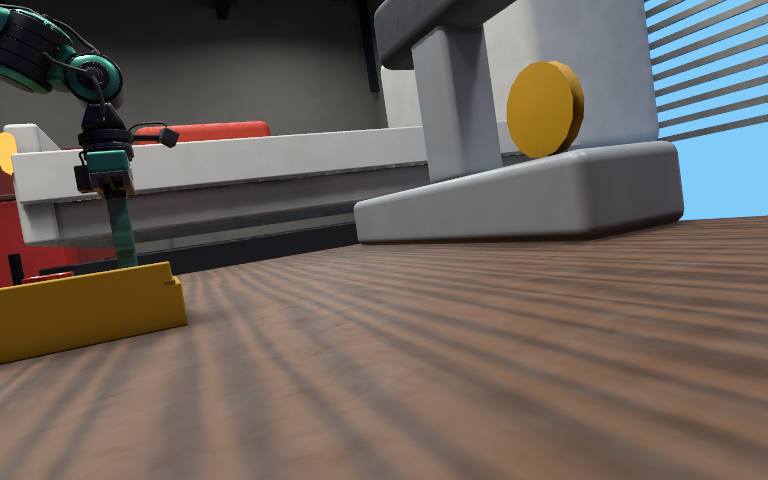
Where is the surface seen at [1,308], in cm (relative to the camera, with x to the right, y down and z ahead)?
(-45.3, 8.1, 58.5)

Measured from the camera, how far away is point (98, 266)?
7.133ft

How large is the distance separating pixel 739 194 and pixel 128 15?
8.27 metres

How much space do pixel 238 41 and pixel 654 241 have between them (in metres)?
8.61

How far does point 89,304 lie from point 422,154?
7.390 ft

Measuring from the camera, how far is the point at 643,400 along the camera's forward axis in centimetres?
24.1

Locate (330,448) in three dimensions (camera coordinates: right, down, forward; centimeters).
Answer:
(-2.6, 10.1, 24.0)

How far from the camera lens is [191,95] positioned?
25.945ft

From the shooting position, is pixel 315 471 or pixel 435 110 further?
pixel 435 110

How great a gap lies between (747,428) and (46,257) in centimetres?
682.3

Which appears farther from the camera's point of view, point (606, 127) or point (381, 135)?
point (606, 127)

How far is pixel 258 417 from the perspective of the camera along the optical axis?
29.5cm

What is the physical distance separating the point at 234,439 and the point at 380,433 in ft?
0.27

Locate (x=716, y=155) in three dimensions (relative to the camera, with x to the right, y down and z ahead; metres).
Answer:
(2.826, -0.718, 4.194)

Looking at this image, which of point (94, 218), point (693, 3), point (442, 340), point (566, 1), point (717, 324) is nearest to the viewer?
point (717, 324)

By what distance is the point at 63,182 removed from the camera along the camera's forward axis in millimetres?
2023

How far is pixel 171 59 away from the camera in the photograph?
25.573 feet

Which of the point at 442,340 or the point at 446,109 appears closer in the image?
the point at 442,340

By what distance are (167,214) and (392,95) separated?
3.66 metres

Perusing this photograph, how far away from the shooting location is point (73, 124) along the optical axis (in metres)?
7.23

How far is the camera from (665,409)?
229 mm

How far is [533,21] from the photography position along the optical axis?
11.601ft

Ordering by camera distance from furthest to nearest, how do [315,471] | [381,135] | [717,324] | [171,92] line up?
1. [171,92]
2. [381,135]
3. [717,324]
4. [315,471]
